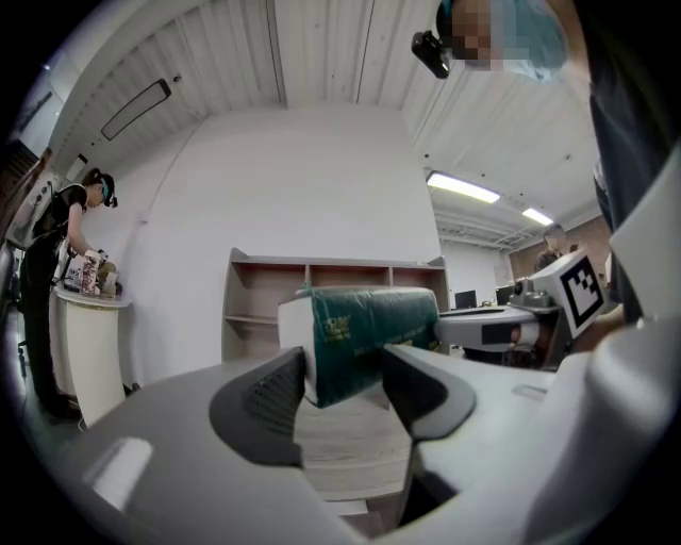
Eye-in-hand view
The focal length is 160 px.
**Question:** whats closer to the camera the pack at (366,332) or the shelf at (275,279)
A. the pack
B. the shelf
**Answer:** A. the pack

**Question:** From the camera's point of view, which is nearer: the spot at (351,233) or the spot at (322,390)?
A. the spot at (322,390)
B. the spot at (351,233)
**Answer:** A. the spot at (322,390)

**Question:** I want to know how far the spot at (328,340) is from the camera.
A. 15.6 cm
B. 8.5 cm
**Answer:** B. 8.5 cm

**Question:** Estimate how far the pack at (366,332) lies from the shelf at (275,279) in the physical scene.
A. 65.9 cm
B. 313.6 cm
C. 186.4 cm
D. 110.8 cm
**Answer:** A. 65.9 cm

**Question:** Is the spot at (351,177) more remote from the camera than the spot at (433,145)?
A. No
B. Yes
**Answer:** A. No

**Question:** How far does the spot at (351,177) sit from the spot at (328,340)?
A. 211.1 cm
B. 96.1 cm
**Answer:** B. 96.1 cm

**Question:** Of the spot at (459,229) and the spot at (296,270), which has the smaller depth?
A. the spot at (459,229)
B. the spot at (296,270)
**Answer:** B. the spot at (296,270)

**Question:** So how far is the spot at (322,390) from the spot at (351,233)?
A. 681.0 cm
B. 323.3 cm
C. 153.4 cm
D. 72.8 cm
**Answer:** D. 72.8 cm

